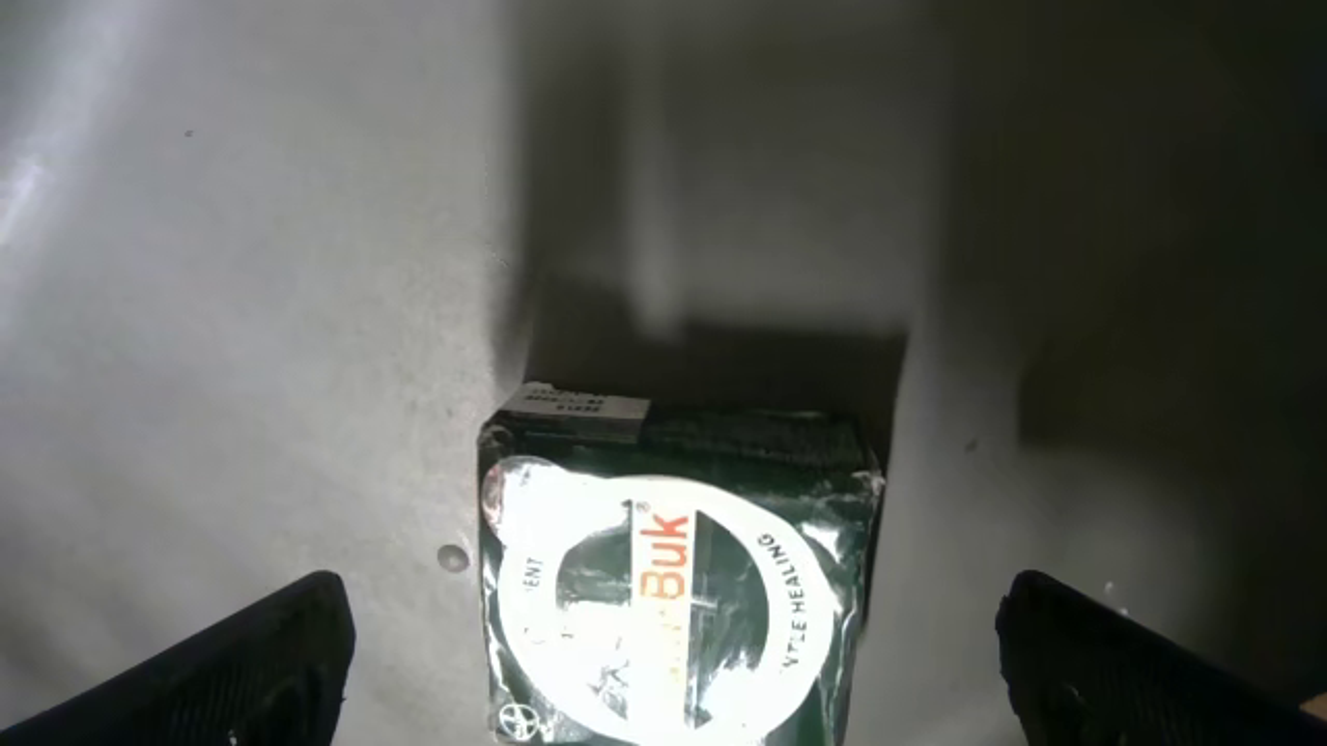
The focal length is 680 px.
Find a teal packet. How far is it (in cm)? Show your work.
Position in the image: (679, 521)
Endpoints: (480, 562), (867, 568)
Span in the image = √((867 − 480)² + (568 − 562)²) = 387 px
Actual span ≈ 6.2 cm
Depth = focal length × actual span ÷ span in the image = 680 × 6.2 ÷ 387 = 10.9 cm
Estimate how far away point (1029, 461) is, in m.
0.118
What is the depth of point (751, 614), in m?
0.107
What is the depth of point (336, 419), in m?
0.132
